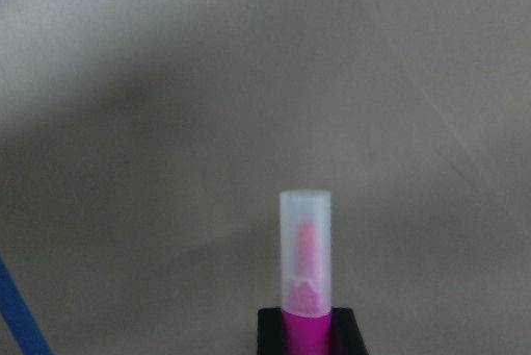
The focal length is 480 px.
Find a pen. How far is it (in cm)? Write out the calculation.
Pixel: (304, 207)
Edges: (281, 301), (329, 301)
Span in the image = 329 - 281 = 48 px
True span ≈ 1.4 cm
Depth = focal length · true span / span in the image = 480 · 1.4 / 48 = 14.0 cm
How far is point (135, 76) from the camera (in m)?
0.177
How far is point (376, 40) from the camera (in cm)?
18.0
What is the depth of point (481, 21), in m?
0.181
